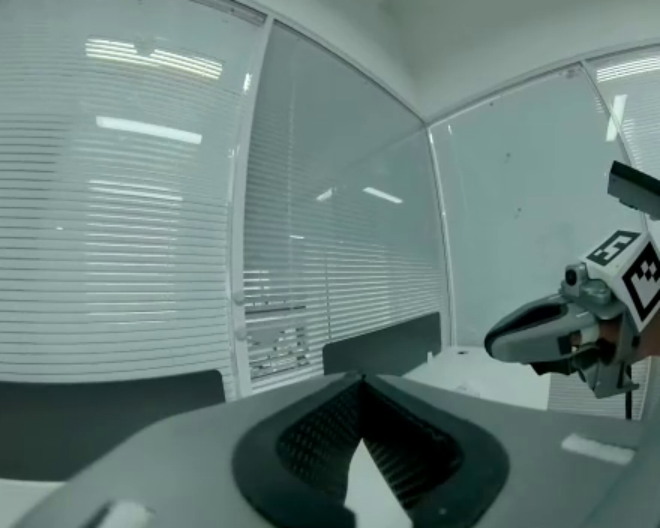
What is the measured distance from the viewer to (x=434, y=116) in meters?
1.396

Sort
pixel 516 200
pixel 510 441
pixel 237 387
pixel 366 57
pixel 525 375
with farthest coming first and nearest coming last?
pixel 366 57
pixel 516 200
pixel 525 375
pixel 237 387
pixel 510 441

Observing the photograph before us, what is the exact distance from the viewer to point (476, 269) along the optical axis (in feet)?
3.936

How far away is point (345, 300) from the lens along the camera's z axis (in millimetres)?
820

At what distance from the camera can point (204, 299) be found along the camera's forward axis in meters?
0.535

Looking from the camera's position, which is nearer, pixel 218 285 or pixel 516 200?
pixel 218 285

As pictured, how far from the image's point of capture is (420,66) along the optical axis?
4.896 feet

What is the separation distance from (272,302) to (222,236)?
228mm

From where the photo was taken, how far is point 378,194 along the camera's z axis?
1.014 m

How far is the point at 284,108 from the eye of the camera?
74.8 cm

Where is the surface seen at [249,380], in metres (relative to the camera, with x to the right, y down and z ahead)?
(-0.218, 0.306, 0.558)

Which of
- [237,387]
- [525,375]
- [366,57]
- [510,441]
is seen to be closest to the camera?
[510,441]

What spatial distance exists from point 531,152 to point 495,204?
386mm

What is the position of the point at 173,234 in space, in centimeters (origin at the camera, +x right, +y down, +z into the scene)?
(-38.3, -7.0, 50.6)

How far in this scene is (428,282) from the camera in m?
1.192

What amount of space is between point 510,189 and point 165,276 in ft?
5.226

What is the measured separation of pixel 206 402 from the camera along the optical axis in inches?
18.21

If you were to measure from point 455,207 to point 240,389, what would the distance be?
1482 mm

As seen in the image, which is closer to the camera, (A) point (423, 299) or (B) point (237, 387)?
(B) point (237, 387)

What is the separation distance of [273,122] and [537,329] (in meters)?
0.884

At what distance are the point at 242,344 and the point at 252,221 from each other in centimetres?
34.1

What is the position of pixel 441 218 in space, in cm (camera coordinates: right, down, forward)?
(74.0, -31.0, 138.2)

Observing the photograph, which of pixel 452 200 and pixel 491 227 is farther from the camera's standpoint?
pixel 452 200
